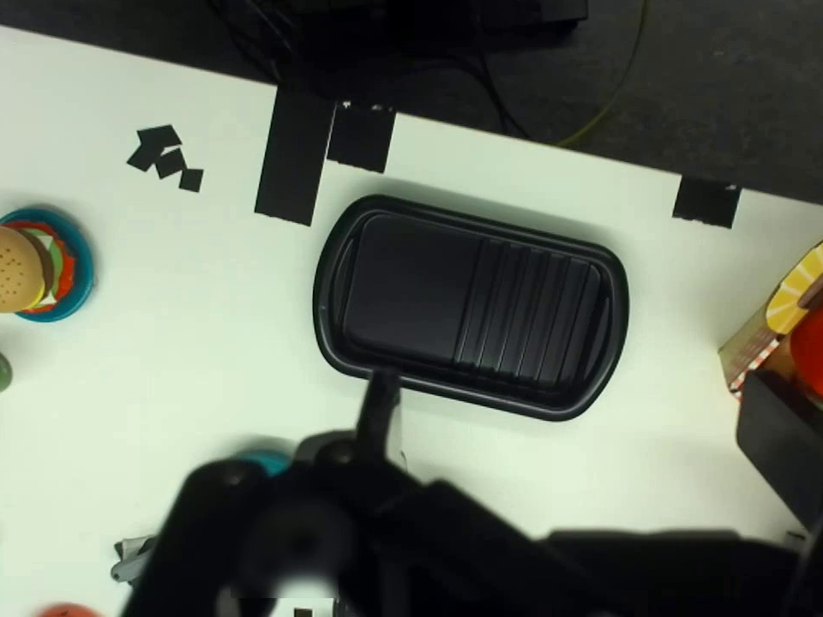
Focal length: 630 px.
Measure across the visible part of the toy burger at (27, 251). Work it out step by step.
Actual size ~ 9.4 cm
Edges: (14, 312), (38, 208)
Size in pixels = sqrt((38 - 14)**2 + (312 - 208)**2) = 107 px
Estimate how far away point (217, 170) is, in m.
0.531
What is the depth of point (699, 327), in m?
0.535
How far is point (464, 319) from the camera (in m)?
0.537
